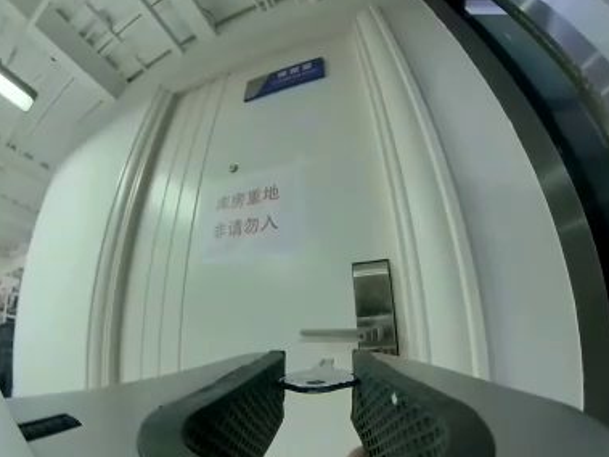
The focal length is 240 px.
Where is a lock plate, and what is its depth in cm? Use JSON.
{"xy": [371, 295], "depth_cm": 42.3}
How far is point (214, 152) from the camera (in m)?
0.714
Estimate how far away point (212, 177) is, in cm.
67.4
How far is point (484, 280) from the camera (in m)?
0.339
